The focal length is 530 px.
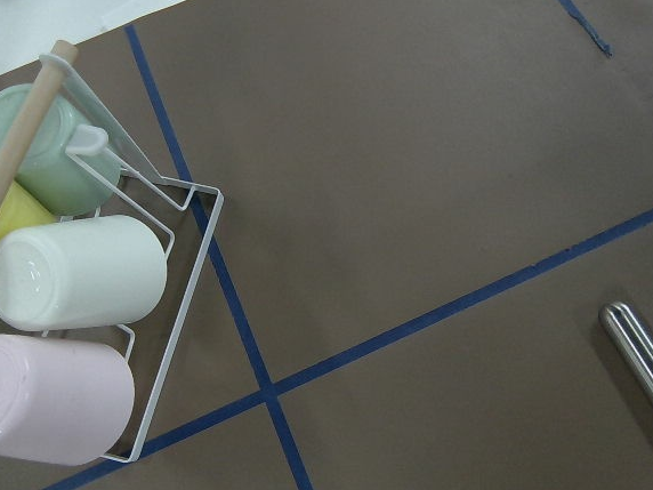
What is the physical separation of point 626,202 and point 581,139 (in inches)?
2.60

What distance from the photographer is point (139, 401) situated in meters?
0.418

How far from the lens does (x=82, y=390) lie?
0.296 meters

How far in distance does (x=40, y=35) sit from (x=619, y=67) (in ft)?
2.294

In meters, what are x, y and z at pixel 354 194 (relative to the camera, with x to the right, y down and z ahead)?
(0.024, -0.044, 0.463)

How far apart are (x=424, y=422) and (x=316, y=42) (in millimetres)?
361

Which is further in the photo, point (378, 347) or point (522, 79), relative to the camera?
point (522, 79)

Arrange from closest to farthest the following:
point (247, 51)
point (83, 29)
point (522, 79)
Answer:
point (522, 79), point (247, 51), point (83, 29)

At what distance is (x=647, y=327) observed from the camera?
0.410 m

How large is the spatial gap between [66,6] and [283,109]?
43.5 centimetres

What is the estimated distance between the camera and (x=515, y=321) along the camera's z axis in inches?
16.47

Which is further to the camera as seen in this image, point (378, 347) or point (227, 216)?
point (227, 216)

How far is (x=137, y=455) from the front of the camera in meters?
0.403

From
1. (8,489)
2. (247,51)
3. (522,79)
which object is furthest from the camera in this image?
(247,51)

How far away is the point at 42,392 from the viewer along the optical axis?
27.3 cm

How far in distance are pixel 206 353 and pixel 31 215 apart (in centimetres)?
16.8

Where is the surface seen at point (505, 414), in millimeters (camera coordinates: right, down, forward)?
(133, 126, 397)

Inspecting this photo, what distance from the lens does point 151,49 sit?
0.531 m

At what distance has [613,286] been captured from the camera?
422mm

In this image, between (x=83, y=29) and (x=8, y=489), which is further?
(x=83, y=29)

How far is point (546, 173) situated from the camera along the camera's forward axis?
457 millimetres

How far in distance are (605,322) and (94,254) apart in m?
0.365

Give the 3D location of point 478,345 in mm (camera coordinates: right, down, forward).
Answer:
(118, 78, 415)
